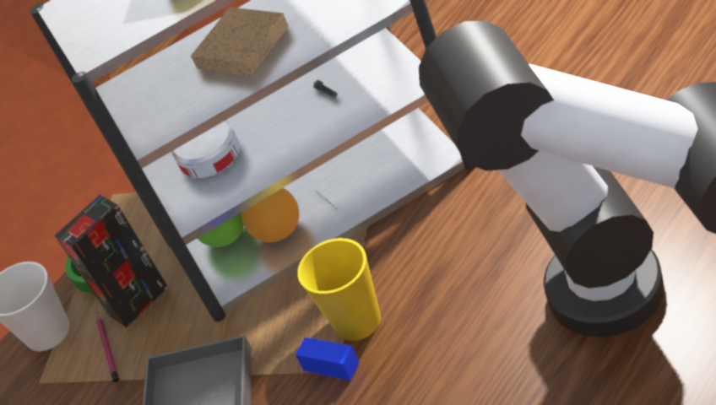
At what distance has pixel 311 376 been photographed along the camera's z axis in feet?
5.14

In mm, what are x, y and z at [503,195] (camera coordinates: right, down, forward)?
(192, -9, 1683)

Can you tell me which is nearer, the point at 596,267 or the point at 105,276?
the point at 596,267

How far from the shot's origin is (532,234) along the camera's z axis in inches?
63.82

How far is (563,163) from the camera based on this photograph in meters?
1.32

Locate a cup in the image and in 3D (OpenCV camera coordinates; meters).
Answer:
[40,315], at (-0.418, 0.148, 1.677)

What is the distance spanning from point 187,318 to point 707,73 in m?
0.77

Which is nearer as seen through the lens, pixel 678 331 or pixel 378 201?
pixel 678 331

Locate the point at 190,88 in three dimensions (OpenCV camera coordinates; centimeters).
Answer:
(-20.4, -13.9, 155.0)

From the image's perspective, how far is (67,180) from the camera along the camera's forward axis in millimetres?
3450

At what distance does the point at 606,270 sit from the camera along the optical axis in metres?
1.41

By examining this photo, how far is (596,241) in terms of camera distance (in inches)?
54.15

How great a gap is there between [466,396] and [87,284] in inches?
23.15

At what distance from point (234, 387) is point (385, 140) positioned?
43.1 cm

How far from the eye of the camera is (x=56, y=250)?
326.5 cm

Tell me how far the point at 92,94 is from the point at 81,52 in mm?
56

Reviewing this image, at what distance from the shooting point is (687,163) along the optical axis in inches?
47.76

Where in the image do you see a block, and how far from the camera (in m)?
(328, 359), 1.529 m
